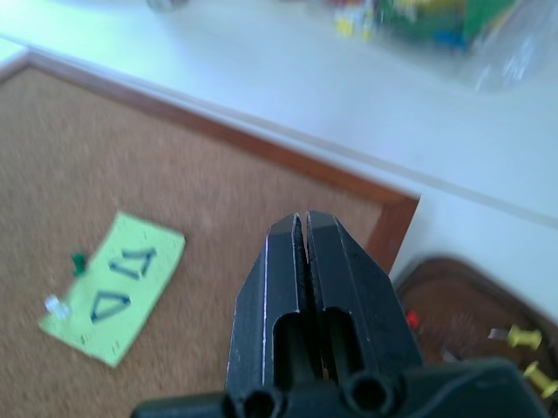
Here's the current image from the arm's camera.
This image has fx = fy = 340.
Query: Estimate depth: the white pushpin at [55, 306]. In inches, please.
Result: That's 7.4 inches.
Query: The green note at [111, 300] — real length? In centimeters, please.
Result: That's around 7.7 centimeters.
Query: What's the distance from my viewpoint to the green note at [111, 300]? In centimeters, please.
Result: Roughly 18.8 centimeters.
